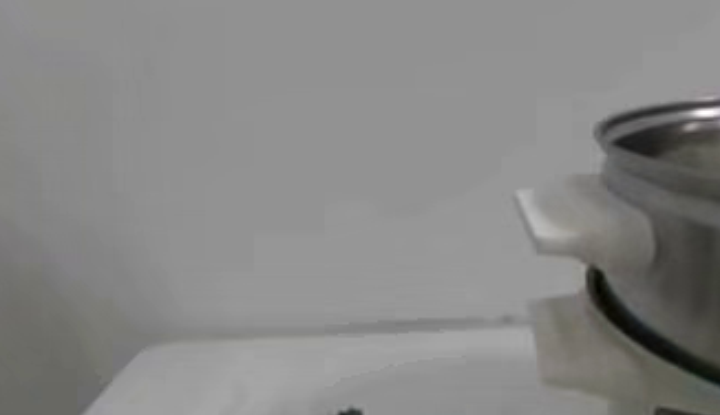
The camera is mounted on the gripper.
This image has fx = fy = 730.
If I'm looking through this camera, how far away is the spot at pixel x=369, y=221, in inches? ~25.5 in.
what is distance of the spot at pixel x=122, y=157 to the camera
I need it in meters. ~0.657 m.
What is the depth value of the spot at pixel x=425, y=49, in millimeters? ~605 mm.
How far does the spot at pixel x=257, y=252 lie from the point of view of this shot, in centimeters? ~66.5 cm.
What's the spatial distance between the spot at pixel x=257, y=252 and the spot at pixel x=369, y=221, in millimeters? ~105 mm.
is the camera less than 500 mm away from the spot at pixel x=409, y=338 No.
